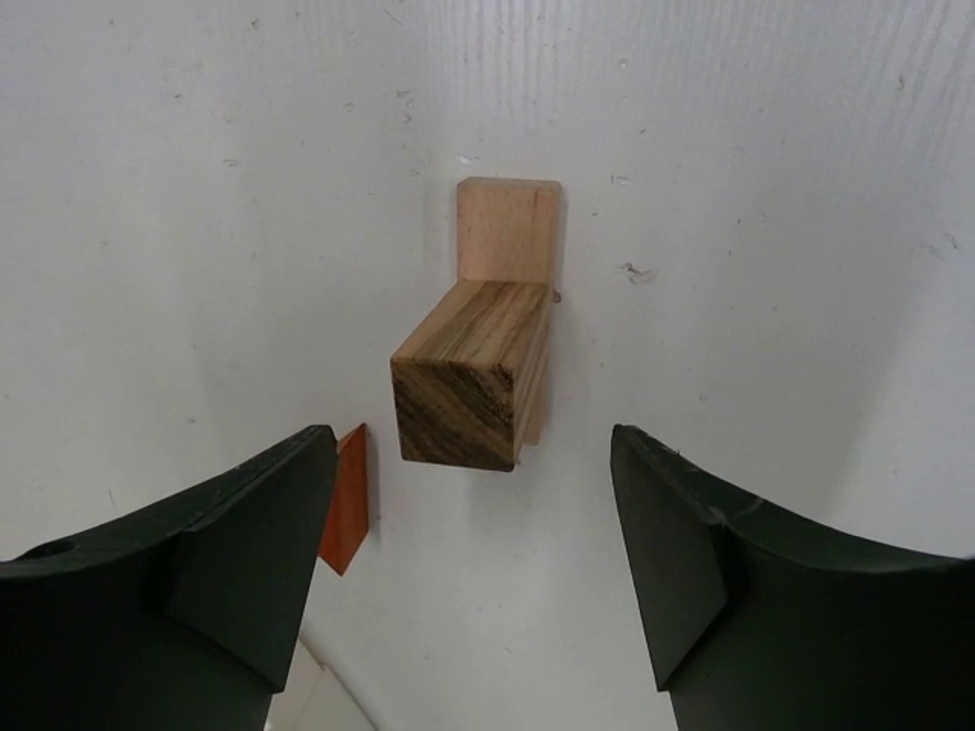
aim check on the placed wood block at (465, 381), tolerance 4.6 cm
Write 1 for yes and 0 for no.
1

